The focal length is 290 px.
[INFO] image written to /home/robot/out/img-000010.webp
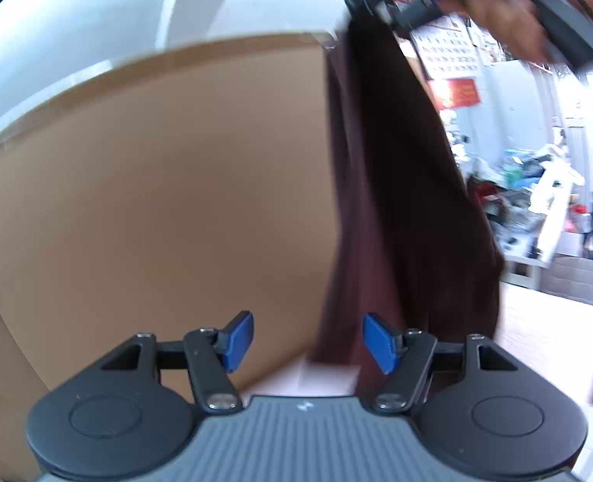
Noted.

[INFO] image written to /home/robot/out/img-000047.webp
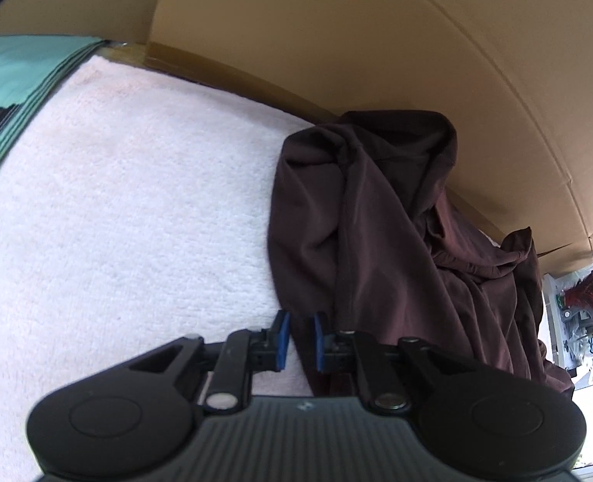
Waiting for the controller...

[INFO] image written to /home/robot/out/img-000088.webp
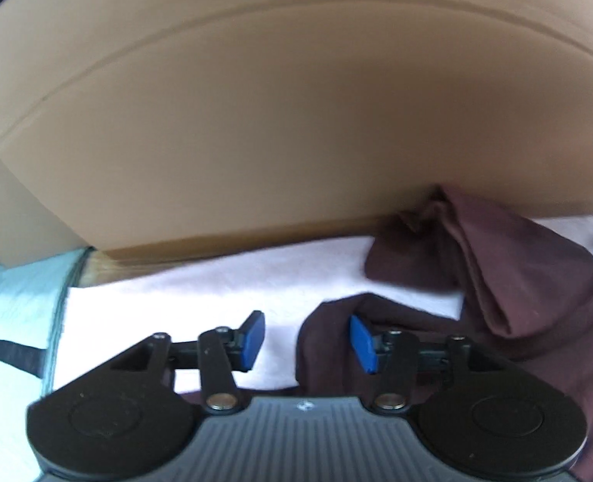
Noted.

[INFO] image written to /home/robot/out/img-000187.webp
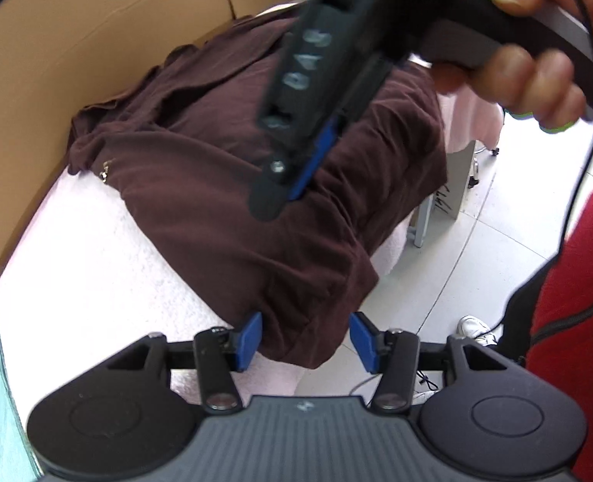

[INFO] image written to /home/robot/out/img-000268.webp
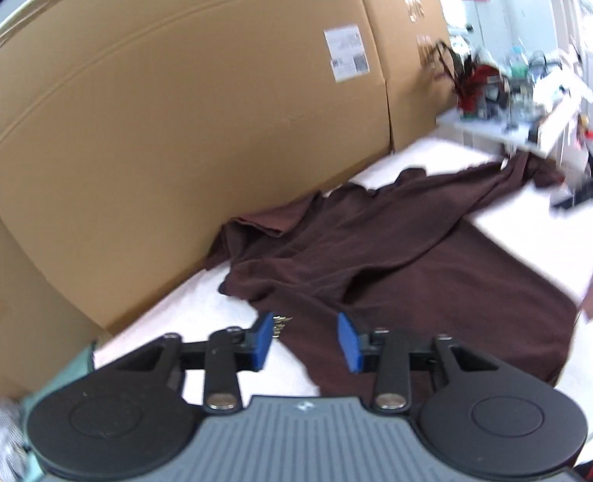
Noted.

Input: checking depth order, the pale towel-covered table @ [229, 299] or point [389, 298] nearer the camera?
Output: Point [389, 298]
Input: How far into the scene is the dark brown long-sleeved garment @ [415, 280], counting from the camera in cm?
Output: 30 centimetres
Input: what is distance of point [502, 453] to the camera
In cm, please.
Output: 4 centimetres
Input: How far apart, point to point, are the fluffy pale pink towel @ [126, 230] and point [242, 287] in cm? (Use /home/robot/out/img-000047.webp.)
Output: 8 centimetres
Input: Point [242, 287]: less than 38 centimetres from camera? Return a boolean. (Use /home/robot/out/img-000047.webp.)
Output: True
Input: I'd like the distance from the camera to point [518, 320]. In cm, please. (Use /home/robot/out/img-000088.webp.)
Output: 13 centimetres
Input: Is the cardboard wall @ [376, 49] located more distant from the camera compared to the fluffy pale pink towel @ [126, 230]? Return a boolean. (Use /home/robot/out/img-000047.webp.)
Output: True
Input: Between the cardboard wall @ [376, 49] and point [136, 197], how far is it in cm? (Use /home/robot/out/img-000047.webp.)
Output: 20 centimetres
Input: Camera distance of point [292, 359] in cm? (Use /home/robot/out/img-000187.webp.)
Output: 16 centimetres
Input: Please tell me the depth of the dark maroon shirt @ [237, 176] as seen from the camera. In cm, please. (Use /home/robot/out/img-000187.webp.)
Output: 19 centimetres
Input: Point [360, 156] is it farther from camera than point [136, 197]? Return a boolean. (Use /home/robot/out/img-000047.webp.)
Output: True
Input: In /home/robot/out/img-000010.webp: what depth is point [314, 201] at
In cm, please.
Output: 42 centimetres
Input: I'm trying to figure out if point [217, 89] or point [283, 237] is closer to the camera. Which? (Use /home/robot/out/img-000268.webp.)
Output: Point [217, 89]
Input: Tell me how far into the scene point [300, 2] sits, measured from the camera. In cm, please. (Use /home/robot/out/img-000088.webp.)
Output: 7 centimetres
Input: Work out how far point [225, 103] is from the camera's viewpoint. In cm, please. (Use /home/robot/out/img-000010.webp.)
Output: 34 centimetres
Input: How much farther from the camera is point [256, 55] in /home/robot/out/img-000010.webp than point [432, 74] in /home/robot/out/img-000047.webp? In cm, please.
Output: 17 centimetres
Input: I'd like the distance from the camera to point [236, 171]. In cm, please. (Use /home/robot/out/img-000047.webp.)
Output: 19 centimetres
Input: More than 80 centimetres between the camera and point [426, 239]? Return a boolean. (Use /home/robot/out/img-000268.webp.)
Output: False
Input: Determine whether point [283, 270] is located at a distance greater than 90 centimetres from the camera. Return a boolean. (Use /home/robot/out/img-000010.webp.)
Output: False
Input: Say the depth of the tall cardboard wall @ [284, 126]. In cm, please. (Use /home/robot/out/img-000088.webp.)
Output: 11 centimetres
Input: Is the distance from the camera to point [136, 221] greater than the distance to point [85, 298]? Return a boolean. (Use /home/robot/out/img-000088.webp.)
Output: False
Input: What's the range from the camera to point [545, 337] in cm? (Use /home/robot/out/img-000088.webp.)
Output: 13 centimetres
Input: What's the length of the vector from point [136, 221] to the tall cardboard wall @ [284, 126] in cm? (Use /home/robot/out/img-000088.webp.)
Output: 11 centimetres
